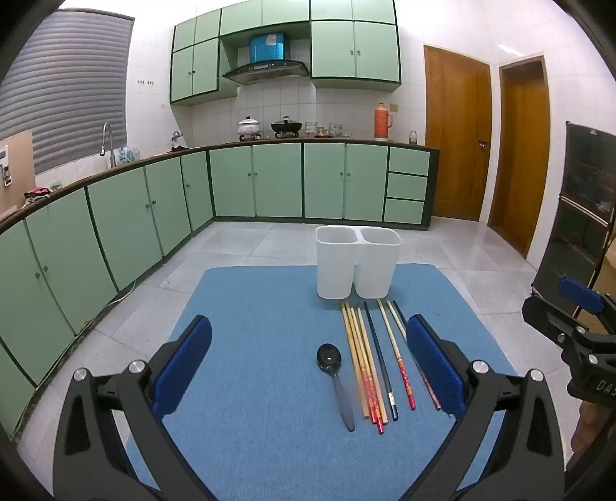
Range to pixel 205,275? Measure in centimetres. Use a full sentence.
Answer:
The range from the camera to pixel 205,275 is 51.7 centimetres.
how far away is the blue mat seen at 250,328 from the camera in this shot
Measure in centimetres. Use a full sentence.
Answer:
Looking through the camera, the blue mat seen at 250,328 is about 37.6 centimetres away.
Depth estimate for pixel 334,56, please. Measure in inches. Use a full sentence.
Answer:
The distance from the camera to pixel 334,56 is 59.6 inches.
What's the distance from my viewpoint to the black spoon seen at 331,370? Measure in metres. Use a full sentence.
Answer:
The z-distance from the camera to the black spoon seen at 331,370 is 0.297 metres.
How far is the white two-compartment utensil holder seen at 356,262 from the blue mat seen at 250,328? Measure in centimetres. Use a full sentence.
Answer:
The distance from the white two-compartment utensil holder seen at 356,262 to the blue mat seen at 250,328 is 21.3 centimetres.
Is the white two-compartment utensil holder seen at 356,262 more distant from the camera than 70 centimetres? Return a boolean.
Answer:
False
